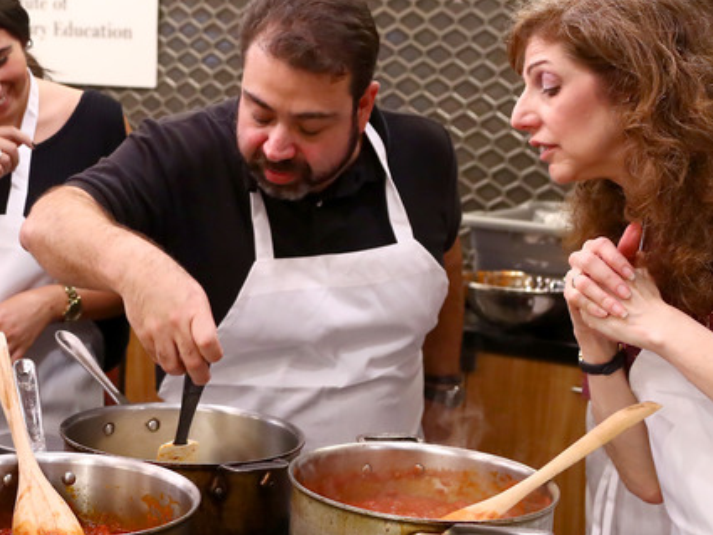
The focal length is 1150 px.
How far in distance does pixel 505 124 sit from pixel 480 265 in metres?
0.65

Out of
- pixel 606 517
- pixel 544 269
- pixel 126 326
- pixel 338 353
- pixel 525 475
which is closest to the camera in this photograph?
pixel 525 475

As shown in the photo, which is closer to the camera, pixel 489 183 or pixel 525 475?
pixel 525 475

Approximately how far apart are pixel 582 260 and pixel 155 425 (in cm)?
70

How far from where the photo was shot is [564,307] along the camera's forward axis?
10.6ft

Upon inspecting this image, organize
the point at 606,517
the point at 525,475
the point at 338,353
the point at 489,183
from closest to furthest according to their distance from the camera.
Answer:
1. the point at 525,475
2. the point at 606,517
3. the point at 338,353
4. the point at 489,183

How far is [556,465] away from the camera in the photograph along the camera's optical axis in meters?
1.49

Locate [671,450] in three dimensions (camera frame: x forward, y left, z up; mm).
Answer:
(1684, -448, -261)

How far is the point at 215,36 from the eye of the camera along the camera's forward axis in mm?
4479

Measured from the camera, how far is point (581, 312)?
1.69m

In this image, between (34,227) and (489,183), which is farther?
(489,183)

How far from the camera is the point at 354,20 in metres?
1.96

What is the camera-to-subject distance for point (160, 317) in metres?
1.63

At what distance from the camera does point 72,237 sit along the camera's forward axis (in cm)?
188

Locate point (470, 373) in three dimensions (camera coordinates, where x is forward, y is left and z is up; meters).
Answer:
(3.41, -0.33, -0.31)

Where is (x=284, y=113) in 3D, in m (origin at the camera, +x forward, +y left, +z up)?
(1.93, 0.12, 0.26)

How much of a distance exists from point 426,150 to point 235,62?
7.44 feet

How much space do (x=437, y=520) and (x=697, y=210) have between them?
637 millimetres

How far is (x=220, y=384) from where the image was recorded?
219 centimetres

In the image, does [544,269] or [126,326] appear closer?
[126,326]

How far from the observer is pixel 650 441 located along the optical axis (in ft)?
5.82

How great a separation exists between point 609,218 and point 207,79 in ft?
9.56

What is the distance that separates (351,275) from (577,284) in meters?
0.63
